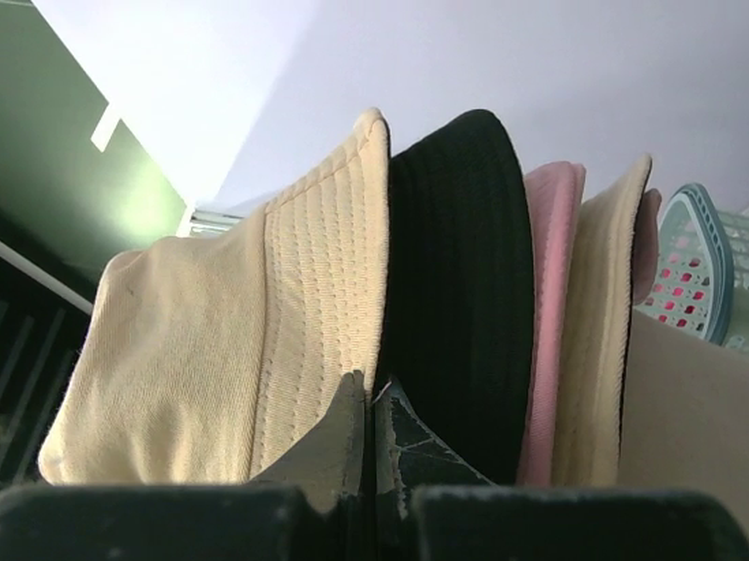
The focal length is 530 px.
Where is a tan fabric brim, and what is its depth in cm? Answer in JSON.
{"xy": [600, 273], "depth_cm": 14.2}
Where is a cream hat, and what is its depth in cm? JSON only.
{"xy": [224, 340], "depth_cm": 18.0}
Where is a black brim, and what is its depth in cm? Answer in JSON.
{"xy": [460, 287], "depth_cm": 14.8}
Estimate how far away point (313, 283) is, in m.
0.169
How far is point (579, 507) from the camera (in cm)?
3.4
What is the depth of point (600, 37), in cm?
50.7
